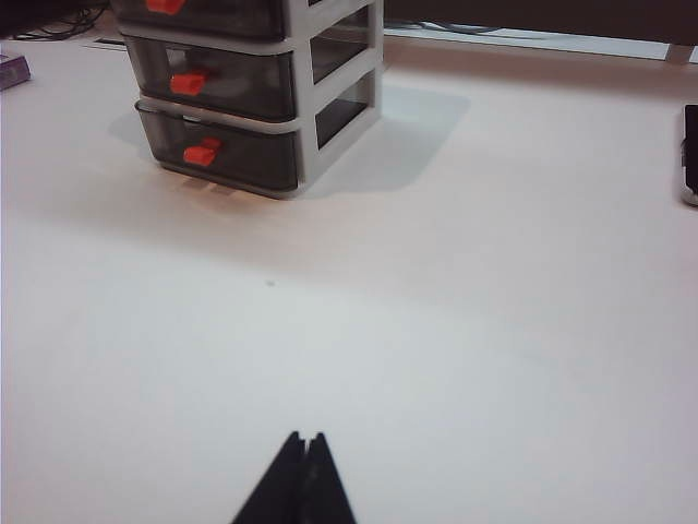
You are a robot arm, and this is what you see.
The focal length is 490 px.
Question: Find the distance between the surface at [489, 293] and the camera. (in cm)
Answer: 28.5 centimetres.

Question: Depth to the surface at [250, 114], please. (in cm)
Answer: 32.7 centimetres.

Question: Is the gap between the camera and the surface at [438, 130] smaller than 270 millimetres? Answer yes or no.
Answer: No.

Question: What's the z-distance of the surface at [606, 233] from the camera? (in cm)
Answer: 32.5 centimetres.

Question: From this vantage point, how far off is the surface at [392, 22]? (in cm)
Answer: 65.1 centimetres.

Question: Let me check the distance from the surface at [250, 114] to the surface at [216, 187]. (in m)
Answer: 0.071 metres.

